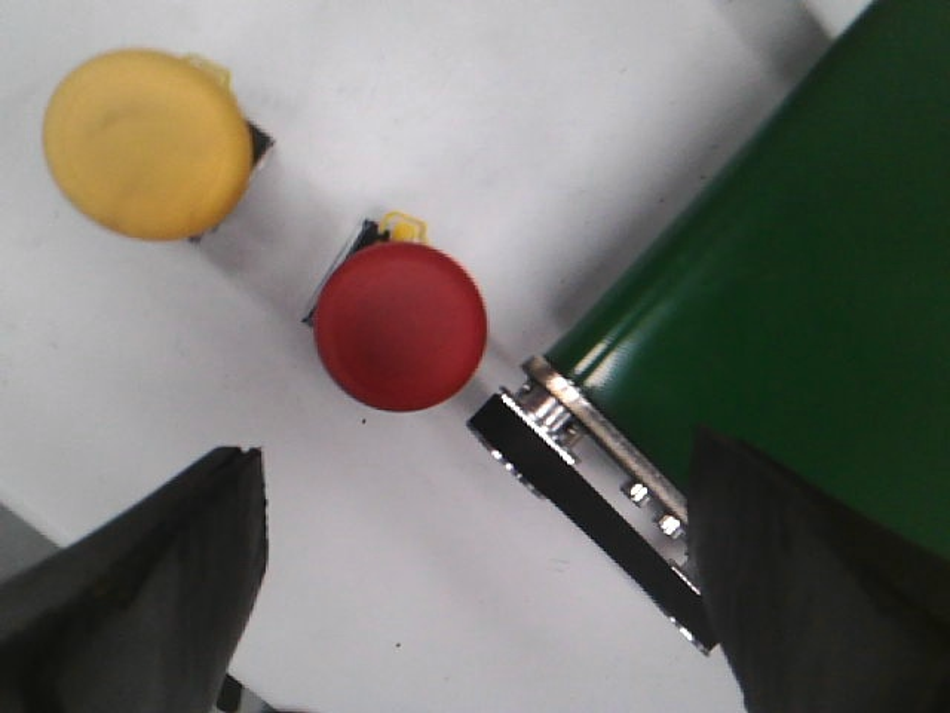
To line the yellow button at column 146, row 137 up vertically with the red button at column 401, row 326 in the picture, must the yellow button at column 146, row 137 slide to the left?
no

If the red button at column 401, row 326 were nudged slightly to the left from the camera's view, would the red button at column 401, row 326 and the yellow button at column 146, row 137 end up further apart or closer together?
closer together

